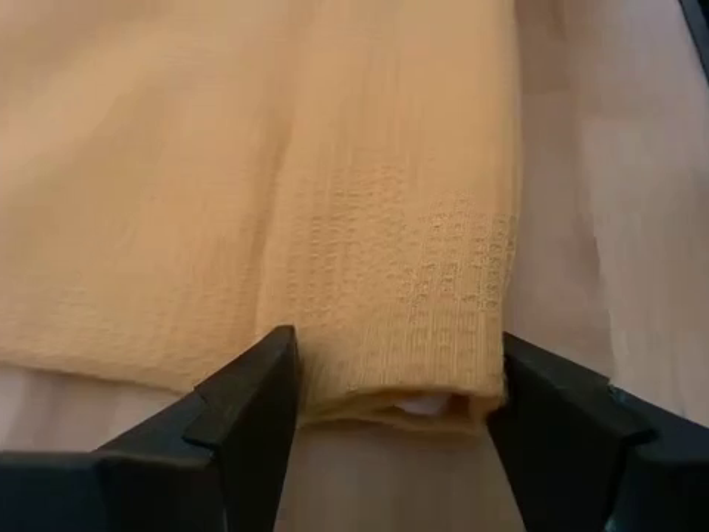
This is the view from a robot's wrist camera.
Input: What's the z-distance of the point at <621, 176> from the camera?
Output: 14.4cm
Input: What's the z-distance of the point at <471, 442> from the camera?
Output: 10.6cm
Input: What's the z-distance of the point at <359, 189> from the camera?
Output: 12.2cm
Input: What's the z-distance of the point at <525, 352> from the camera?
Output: 8.8cm
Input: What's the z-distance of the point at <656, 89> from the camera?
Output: 16.3cm
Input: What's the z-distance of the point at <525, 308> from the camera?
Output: 12.2cm
